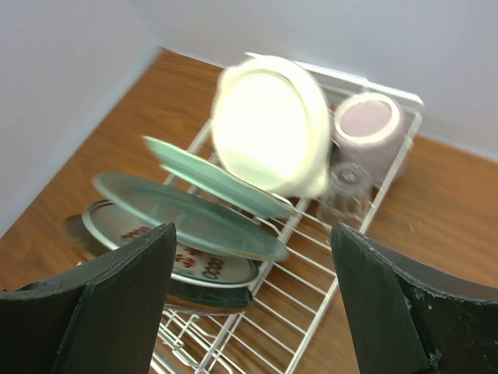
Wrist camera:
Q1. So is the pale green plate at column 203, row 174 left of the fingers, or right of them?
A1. Left.

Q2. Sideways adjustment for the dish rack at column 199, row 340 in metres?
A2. Left 0.078 meters.

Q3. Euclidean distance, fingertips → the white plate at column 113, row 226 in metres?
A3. 0.227 meters.

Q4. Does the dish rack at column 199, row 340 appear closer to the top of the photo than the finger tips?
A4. No.

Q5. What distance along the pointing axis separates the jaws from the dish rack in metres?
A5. 0.032 meters.

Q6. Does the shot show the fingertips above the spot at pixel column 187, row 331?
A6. Yes.

